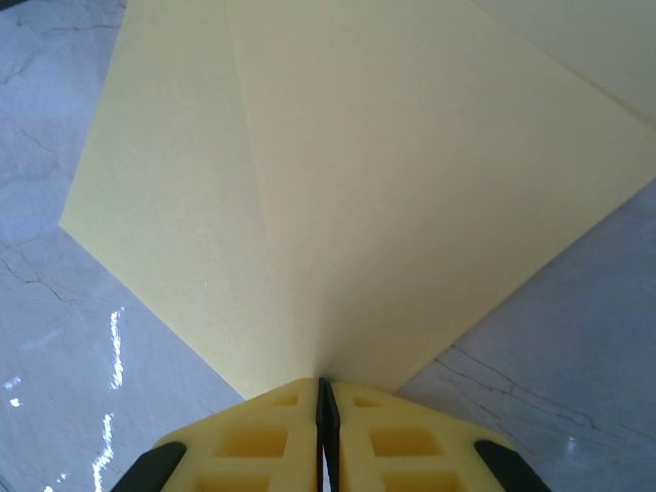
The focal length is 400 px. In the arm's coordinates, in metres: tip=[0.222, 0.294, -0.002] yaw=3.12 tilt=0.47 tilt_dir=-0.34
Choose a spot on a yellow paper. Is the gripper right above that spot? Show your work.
Yellow paper: pixel (320, 183)
Going straight down, the gripper lands at: (329, 399)
Offset right in the image ≈ 0.001 m
Offset up in the image ≈ 0.051 m
Image right, in the arm's axes = (cos(yaw), sin(yaw)) = (cos(3.12), sin(3.12)) = (-1.000, 0.022)
Image up, in the arm's axes = (-sin(yaw), cos(yaw)) = (-0.022, -1.000)
Move = offset right × image right + offset up × image up = 0.001 × (-1.000, 0.022) + 0.051 × (-0.022, -1.000) = (-0.002, -0.051) m
Goal = tip + move = (0.222, 0.294) + (-0.002, -0.051) = (0.220, 0.243) m
Length of the move = √((-0.002)² + (-0.051)²) = 0.051 m
Lined up (within 0.02 m)? 0.051 ≥ 0.02, so no
